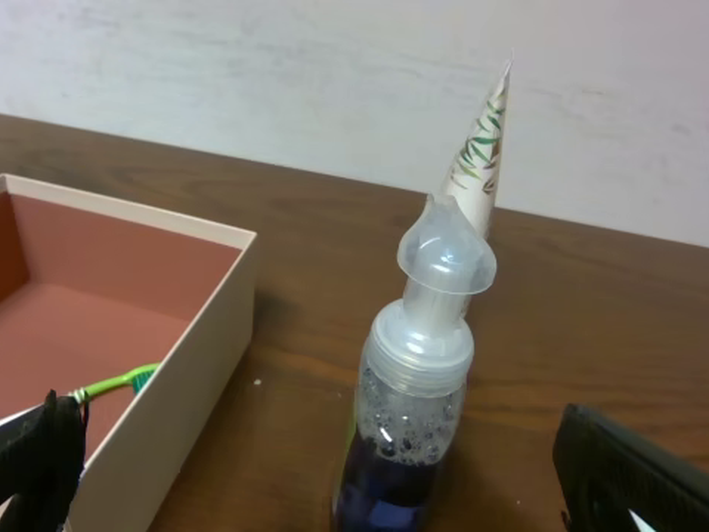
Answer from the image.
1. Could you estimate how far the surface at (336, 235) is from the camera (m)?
~0.495 metres
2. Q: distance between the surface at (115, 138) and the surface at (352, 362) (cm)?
~47.5 centimetres
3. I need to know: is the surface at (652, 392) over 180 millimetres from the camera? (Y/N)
Y
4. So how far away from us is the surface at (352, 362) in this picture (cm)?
~35.1 centimetres
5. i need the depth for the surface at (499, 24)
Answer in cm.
~49.8 centimetres
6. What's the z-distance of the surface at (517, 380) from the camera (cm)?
~36.4 centimetres
